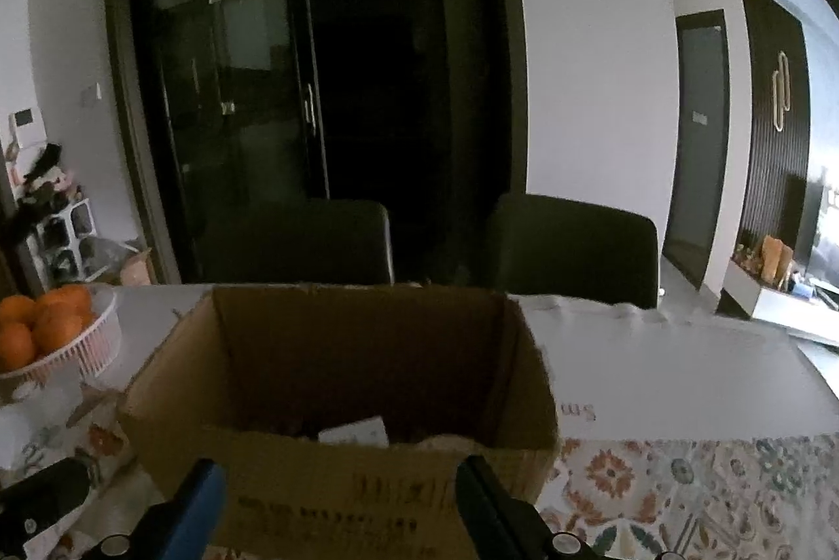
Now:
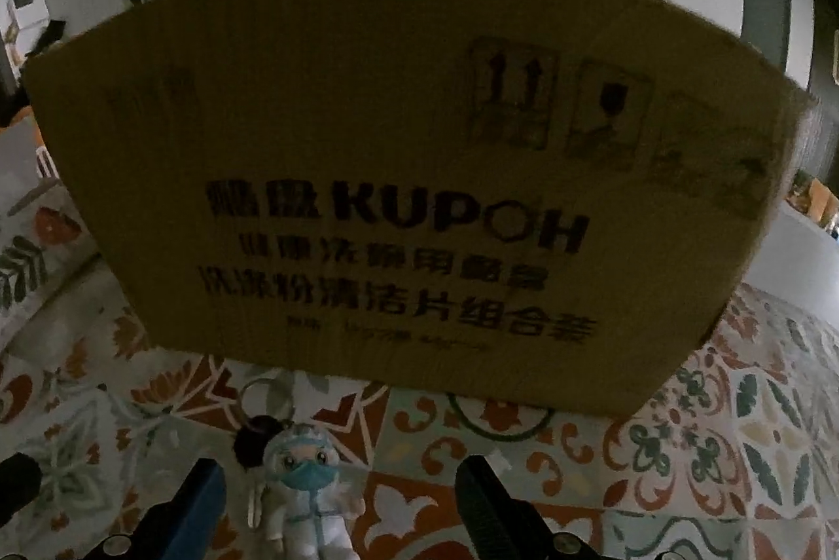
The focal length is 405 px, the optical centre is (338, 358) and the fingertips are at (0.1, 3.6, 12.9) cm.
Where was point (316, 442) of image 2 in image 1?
out of view
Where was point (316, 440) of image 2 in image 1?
out of view
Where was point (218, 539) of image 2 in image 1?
out of view
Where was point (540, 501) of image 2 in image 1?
out of view
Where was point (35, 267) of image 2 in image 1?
[93, 472]
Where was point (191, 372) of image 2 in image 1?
[222, 559]
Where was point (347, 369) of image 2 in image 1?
out of view
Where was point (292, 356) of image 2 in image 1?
[283, 554]
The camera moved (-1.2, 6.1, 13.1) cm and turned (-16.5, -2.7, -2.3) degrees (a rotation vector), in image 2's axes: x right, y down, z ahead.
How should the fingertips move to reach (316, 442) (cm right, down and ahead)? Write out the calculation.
Match in image 1: out of view, so can't triangulate
Estimated depth ≈ 12.9 cm
Right of the camera = (x - centre x) * depth / focal length = (316 - 338) * 12.9 / 405 = -0.7 cm
Down from the camera = (y - centre y) * depth / focal length = (442 - 358) * 12.9 / 405 = 2.7 cm
From the fingertips = (right, down, depth) - fingertips = (-0.7, 2.7, 12.9) - (0.1, 3.6, 12.9) = (-0.8, -0.9, 0.0) cm
Would the fingertips close on that exact spot? yes
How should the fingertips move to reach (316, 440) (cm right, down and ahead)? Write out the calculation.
Match in image 1: out of view, so can't triangulate
Estimated depth ≈ 12.9 cm
Right of the camera = (x - centre x) * depth / focal length = (316 - 338) * 12.9 / 405 = -0.7 cm
Down from the camera = (y - centre y) * depth / focal length = (440 - 358) * 12.9 / 405 = 2.6 cm
From the fingertips = (right, down, depth) - fingertips = (-0.7, 2.6, 12.9) - (0.1, 3.6, 12.9) = (-0.8, -1.0, 0.0) cm
Would the fingertips close on that exact spot? yes
